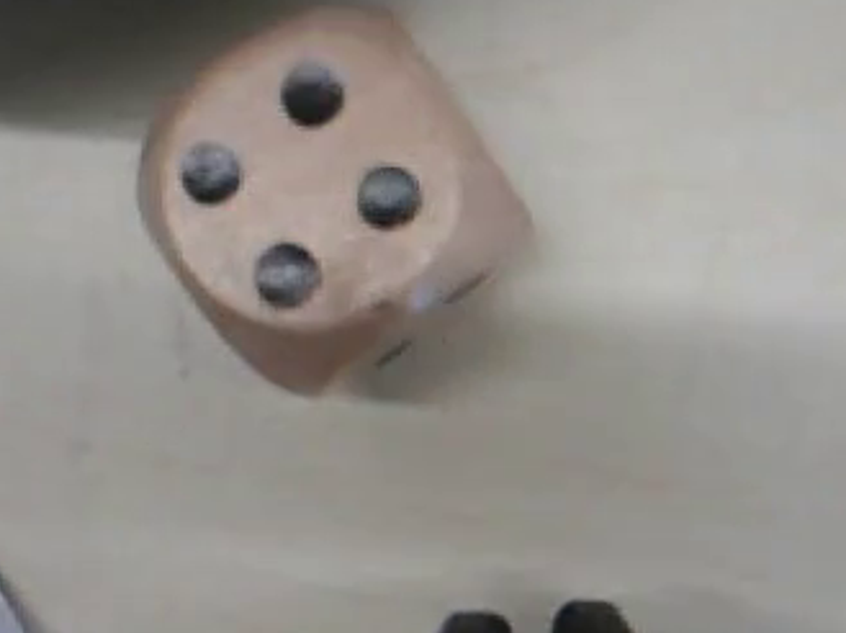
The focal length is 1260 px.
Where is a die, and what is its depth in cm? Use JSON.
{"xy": [325, 199], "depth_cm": 11.2}
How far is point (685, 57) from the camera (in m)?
0.14
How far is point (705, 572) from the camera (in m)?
0.14
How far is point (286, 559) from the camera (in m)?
0.14
